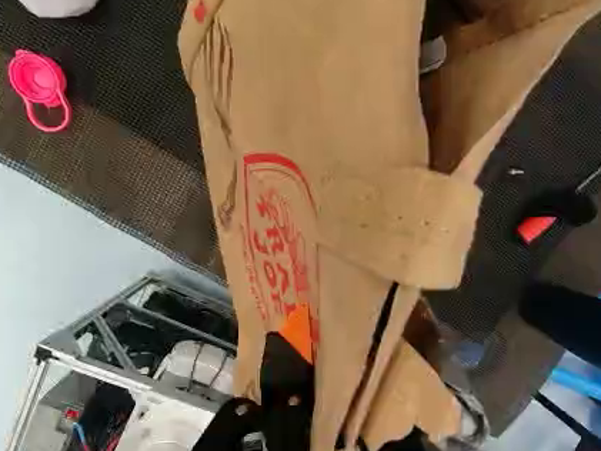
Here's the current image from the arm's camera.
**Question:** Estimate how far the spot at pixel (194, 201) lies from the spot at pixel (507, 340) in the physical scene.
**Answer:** 0.509 metres

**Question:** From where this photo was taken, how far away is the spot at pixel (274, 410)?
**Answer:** 0.118 metres

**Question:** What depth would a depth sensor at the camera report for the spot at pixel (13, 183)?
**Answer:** 1.051 metres

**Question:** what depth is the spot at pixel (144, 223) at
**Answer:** 0.453 metres

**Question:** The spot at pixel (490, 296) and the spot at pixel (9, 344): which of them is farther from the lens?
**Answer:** The spot at pixel (9, 344)

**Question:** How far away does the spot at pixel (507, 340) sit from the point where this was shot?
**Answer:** 0.501 metres

